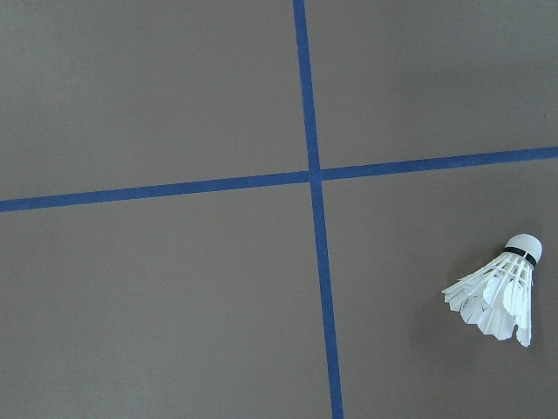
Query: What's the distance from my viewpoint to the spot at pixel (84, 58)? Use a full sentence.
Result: From the lens, the spot at pixel (84, 58) is about 0.368 m away.
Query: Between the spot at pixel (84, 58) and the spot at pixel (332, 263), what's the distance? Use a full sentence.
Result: The direct distance between the spot at pixel (84, 58) and the spot at pixel (332, 263) works out to 0.288 m.
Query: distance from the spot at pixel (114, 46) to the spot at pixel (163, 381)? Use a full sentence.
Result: Taking depth into account, the spot at pixel (114, 46) and the spot at pixel (163, 381) are 0.305 m apart.
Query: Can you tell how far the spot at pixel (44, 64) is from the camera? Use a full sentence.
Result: The camera's distance to the spot at pixel (44, 64) comes out to 0.369 m.
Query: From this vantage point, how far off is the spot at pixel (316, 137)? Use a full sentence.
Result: The distance between the lens and the spot at pixel (316, 137) is 0.364 m.
